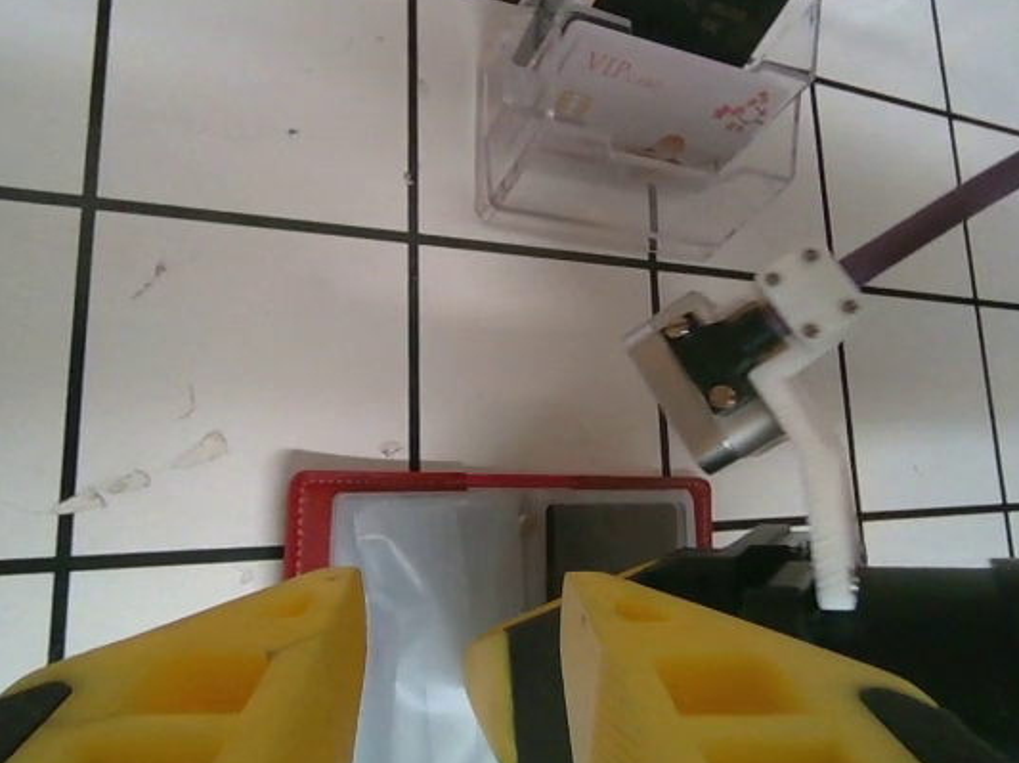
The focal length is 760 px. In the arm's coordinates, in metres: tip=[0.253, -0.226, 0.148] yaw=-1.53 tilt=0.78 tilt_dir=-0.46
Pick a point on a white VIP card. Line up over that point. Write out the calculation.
White VIP card: at (658, 94)
Spot straight below the gripper: (250, 539)
Gap right in the image: about 0.118 m
Gap up in the image: about 0.145 m
Image right, in the arm's axes = (cos(yaw), sin(yaw)) = (cos(-1.53), sin(-1.53)) = (0.041, -0.999)
Image up, in the arm's axes = (-sin(yaw), cos(yaw)) = (0.999, 0.041)
Move = gap right * image right + gap up * image up = 0.118 * (0.041, -0.999) + 0.145 * (0.999, 0.041) = (0.150, -0.112) m
New position = tip + move = (0.253, -0.226) + (0.150, -0.112) = (0.403, -0.338) m
Length of the move = sqrt(0.150^2 + (-0.112)^2) = 0.187 m
Lined up to begin with (within 0.02 m)? 0.187 >= 0.02, so no
